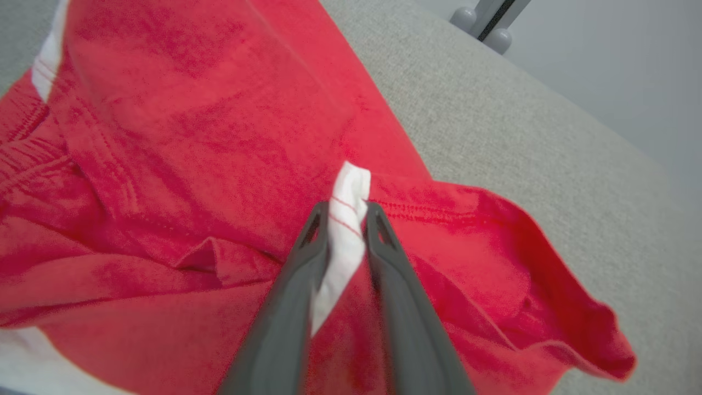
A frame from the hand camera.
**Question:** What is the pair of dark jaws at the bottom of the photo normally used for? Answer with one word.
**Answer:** Gripping

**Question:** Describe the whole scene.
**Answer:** A red piece of clothing with white edging lies crumpled on a speckled grey surface. Two dark gripper fingers reach in from the bottom and close around a white strip of the fabric. Part of another grey object shows at the top right against a plain pale background.

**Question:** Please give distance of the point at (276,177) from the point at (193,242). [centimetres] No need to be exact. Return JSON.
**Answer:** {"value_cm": 4}

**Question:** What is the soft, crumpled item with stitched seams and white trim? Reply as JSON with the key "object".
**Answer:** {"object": "garment"}

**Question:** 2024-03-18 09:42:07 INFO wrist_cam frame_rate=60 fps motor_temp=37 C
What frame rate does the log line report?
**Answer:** The log line reports a frame rate of 60 fps.

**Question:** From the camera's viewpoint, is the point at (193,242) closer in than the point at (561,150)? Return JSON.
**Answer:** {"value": true}

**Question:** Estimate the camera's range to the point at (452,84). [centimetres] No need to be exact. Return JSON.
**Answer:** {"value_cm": 19}

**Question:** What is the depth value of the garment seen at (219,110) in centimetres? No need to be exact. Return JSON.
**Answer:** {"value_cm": 9}

